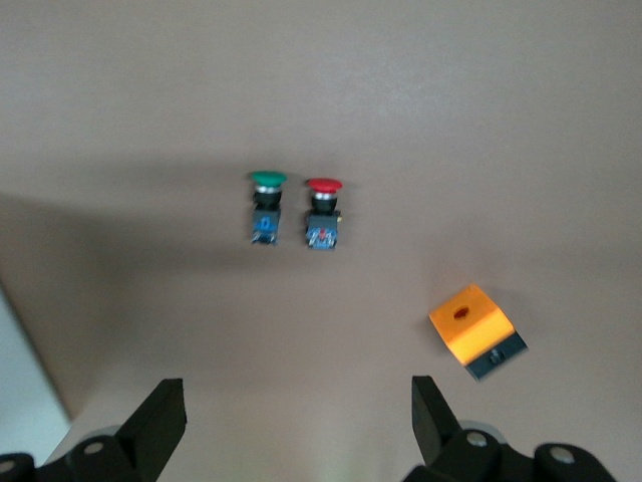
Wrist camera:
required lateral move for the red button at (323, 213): right
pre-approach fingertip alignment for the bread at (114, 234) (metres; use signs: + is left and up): no bread visible
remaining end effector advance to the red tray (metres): not visible
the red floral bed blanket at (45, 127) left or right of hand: can't see any red floral bed blanket
